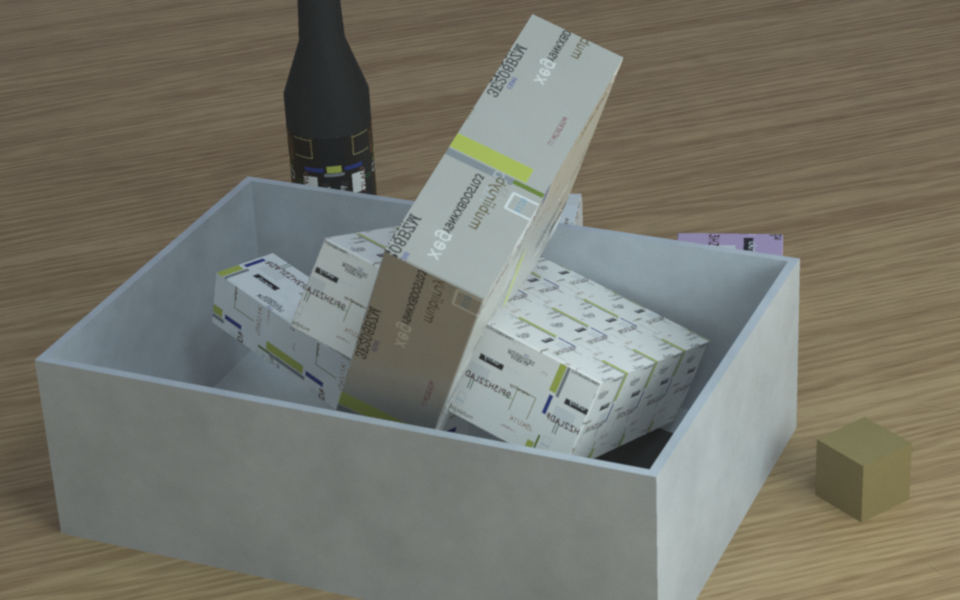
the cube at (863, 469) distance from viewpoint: 138 cm
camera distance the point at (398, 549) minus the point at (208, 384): -24 cm
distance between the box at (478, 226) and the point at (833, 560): 30 cm
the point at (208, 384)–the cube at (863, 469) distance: 44 cm
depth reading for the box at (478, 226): 124 cm
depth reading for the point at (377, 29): 212 cm
